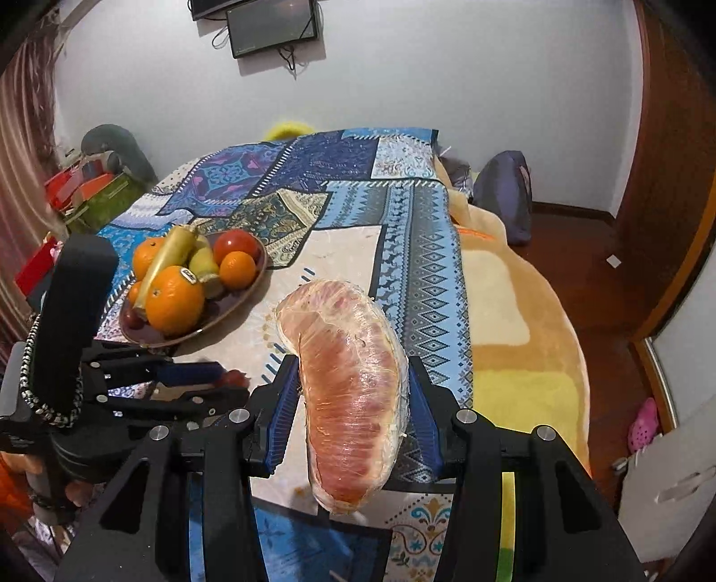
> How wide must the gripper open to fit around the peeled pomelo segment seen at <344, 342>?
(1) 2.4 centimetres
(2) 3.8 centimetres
2
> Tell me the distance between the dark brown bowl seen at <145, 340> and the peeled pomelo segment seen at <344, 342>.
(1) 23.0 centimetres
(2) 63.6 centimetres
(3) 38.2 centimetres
1
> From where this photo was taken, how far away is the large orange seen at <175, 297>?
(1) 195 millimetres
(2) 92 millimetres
1
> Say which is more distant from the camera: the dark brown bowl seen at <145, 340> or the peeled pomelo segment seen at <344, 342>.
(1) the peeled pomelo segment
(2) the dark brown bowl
2
